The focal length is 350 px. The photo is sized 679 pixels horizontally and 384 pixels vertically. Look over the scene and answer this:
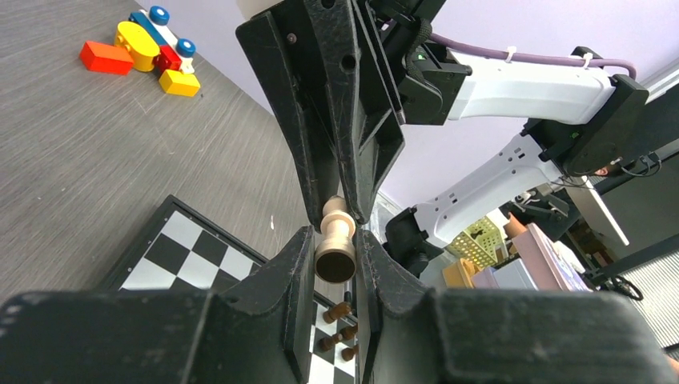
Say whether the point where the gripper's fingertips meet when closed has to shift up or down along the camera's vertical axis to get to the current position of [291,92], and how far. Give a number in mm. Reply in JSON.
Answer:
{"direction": "up", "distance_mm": 72}

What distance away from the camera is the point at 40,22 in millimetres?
426

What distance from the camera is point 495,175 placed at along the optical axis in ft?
1.54

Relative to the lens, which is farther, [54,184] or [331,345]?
[331,345]

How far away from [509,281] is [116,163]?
0.74 meters

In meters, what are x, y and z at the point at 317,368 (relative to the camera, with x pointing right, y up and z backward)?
(-0.025, -0.200, -0.393)

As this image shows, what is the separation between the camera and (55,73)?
1.304 feet

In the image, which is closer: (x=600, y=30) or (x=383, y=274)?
(x=383, y=274)

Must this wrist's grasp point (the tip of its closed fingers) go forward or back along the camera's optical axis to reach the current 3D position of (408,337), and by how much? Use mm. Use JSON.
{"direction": "back", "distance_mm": 108}

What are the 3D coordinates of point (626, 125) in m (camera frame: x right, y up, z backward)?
(0.315, 0.074, -0.375)

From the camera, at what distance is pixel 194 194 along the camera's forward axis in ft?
1.45

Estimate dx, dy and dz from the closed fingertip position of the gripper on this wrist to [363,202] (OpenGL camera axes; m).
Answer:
(0.015, 0.013, -0.021)

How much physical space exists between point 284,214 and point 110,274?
28.4 cm

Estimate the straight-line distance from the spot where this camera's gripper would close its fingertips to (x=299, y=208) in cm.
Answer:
45.0

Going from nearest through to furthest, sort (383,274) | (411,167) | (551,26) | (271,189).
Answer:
(383,274), (271,189), (551,26), (411,167)

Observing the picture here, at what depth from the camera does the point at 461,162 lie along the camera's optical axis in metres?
0.83

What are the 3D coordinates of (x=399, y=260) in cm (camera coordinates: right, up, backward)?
(9.4, -10.5, -53.9)

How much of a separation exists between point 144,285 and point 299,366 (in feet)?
0.96

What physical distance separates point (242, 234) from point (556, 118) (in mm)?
402

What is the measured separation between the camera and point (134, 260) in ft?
1.04

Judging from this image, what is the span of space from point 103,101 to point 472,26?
611 millimetres

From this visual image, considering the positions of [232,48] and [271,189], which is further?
[232,48]

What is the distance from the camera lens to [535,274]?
70.4 centimetres

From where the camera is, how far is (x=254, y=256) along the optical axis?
1.398 feet

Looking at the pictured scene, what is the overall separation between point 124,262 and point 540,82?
0.43 m

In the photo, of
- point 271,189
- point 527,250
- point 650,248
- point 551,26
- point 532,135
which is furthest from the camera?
point 650,248

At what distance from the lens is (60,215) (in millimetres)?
313
